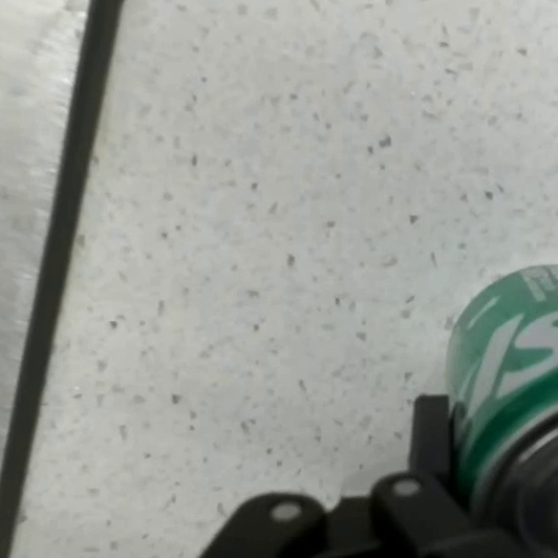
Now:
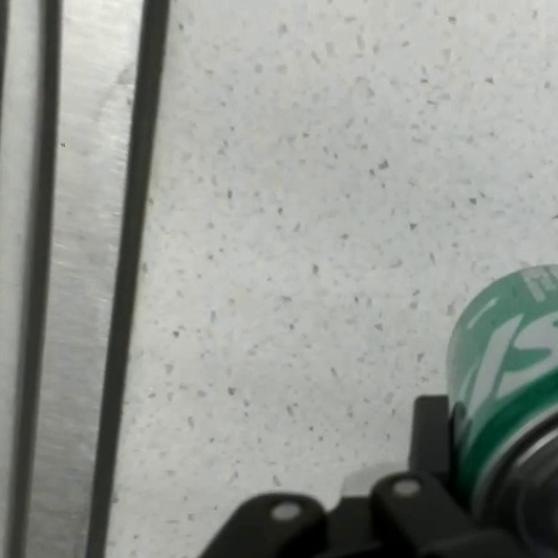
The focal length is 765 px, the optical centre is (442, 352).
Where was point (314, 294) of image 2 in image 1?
[287, 290]
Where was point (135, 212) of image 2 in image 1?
[75, 171]
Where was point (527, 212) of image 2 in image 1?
[551, 214]
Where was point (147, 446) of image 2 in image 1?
[67, 457]
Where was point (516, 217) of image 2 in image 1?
[538, 219]
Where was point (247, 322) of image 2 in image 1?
[202, 317]
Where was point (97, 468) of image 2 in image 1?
[2, 479]
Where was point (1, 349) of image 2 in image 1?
out of view
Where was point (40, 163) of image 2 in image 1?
out of view
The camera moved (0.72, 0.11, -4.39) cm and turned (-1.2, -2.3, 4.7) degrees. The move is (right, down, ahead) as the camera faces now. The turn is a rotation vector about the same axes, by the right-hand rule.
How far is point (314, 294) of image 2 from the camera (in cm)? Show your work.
Same point in image 1: (287, 290)
Lens distortion: small
With the camera's turn undone = (287, 290) rotated by (1.2, 2.3, -4.7) degrees = (313, 286)
Disparity in y = 286 - 294 = -8 px, too small to triangulate
Depth ≈ 26.1 cm
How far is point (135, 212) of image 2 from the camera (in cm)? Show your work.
Same point in image 1: (75, 171)
Lens distortion: small
With the camera's turn undone = (75, 171) rotated by (1.2, 2.3, -4.7) degrees = (96, 187)
Disparity in x = 96 - 135 = -39 px
Pixels from centre = 96 - 442 = -346 px
Depth = (focal length · move right - pixels from centre · move ahead) / disparity = (765 · 0.72 - (-346) · (-4.39)) / (-39) = (550.8 - 1518.94) / (-39) = -968.14 / (-39) = 24.8 cm
